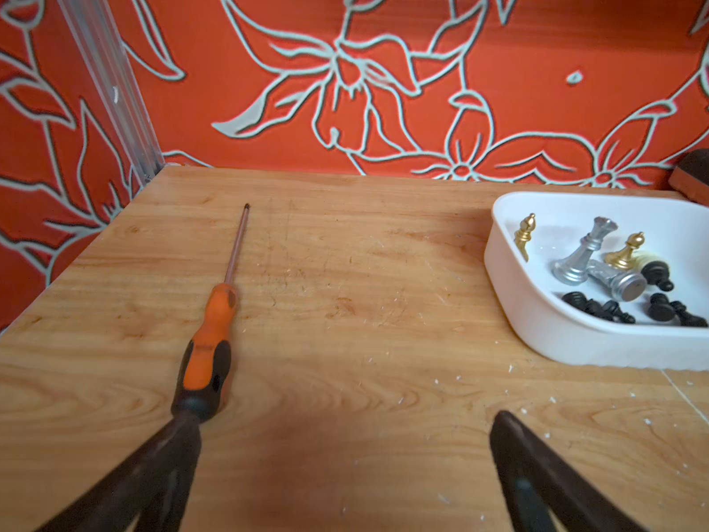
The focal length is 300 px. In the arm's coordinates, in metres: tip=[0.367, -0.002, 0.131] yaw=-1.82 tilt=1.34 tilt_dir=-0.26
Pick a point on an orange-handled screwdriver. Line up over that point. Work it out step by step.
Orange-handled screwdriver: pixel (208, 350)
Where the gripper would land: (337, 519)
Error right in the image ≈ -0.092 m
Error up in the image ≈ 0.082 m
Image right, in the arm's axes = (cos(yaw), sin(yaw)) = (cos(-1.82), sin(-1.82)) = (-0.247, -0.969)
Image up, in the arm's axes = (-sin(yaw), cos(yaw)) = (0.969, -0.247)
Move = error right · image right + error up · image up = -0.092 · (-0.247, -0.969) + 0.082 · (0.969, -0.247) = (0.102, 0.069) m
Target = tip + move = (0.367, -0.002) + (0.102, 0.069) = (0.469, 0.067) m
Length of the move = √(0.102² + 0.069²) = 0.123 m
Lined up before moving (within 0.02 m)? 0.123 ≥ 0.02, so no
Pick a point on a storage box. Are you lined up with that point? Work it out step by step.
Storage box: pixel (511, 294)
Where the gripper would land: (337, 519)
Error right in the image ≈ 0.147 m
Error up in the image ≈ 0.135 m
Image right, in the arm's axes = (cos(yaw), sin(yaw)) = (cos(-1.82), sin(-1.82)) = (-0.247, -0.969)
Image up, in the arm's axes = (-sin(yaw), cos(yaw)) = (0.969, -0.247)
Move = error right · image right + error up · image up = 0.147 · (-0.247, -0.969) + 0.135 · (0.969, -0.247) = (0.095, -0.176) m
Target = tip + move = (0.367, -0.002) + (0.095, -0.176) = (0.462, -0.178) m
Length of the move = √(0.095² + (-0.176)²) = 0.200 m
Lined up (within 0.02 m)? 0.200 ≥ 0.02, so no
